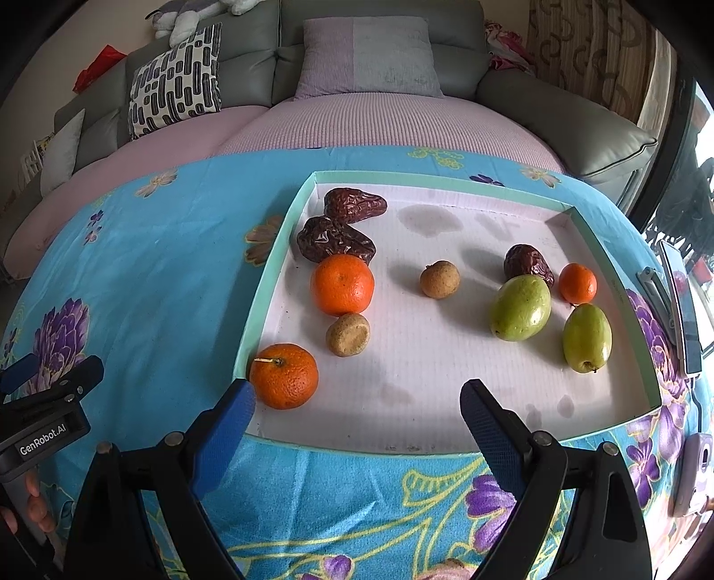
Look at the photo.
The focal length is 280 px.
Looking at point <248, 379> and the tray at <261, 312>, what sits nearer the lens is point <248, 379>.
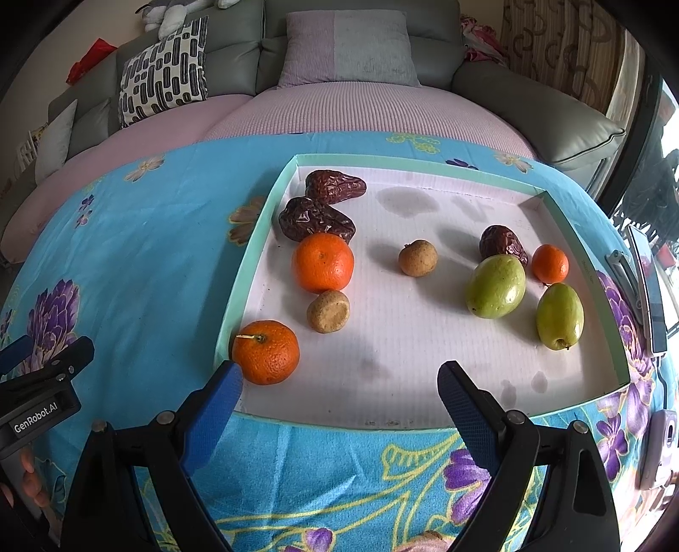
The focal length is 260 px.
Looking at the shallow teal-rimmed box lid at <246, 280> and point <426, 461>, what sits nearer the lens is point <426, 461>.
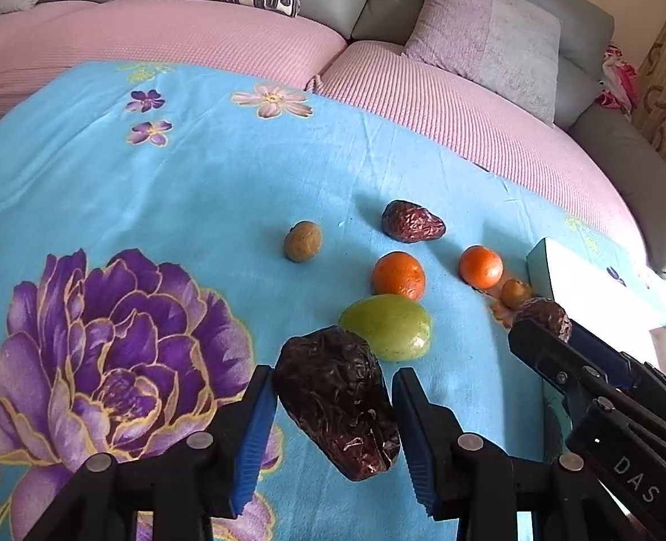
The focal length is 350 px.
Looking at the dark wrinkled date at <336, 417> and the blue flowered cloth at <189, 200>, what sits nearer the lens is the dark wrinkled date.
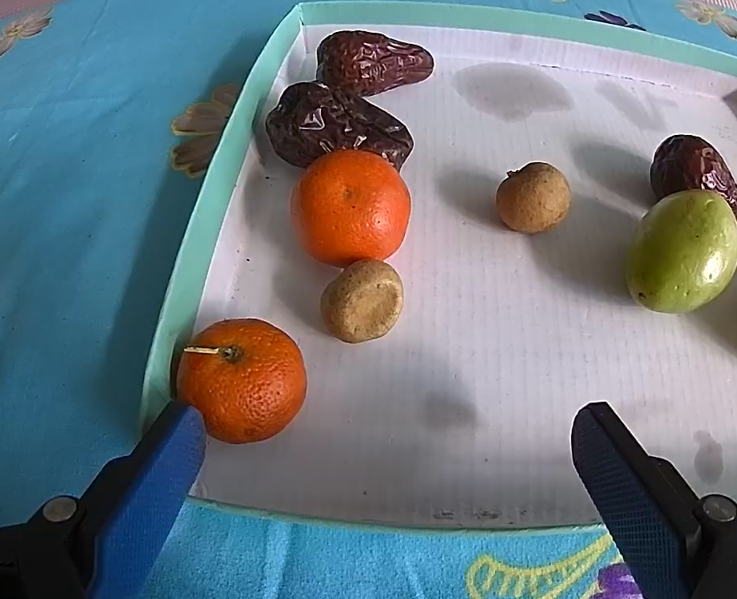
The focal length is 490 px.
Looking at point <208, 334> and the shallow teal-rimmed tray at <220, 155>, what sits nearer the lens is point <208, 334>.
